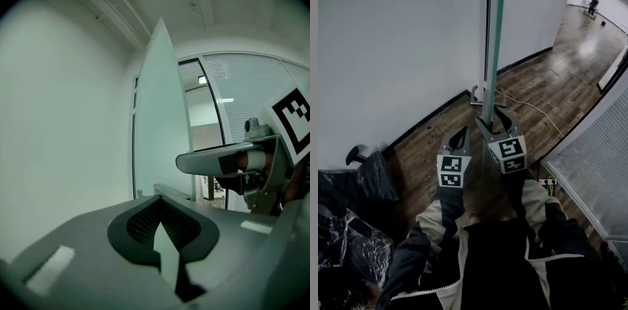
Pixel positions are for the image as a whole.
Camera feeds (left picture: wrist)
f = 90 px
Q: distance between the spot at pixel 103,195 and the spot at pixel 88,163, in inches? Around 12.6 inches.
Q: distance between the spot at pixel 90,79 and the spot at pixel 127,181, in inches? Around 45.0 inches.
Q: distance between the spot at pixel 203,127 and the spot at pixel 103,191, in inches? Around 85.5 inches.
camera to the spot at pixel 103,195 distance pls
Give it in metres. The spot at pixel 103,195 sits about 0.759 metres away.
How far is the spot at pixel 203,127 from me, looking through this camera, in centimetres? Around 188.2 centimetres.
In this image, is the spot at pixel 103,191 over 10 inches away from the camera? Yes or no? Yes
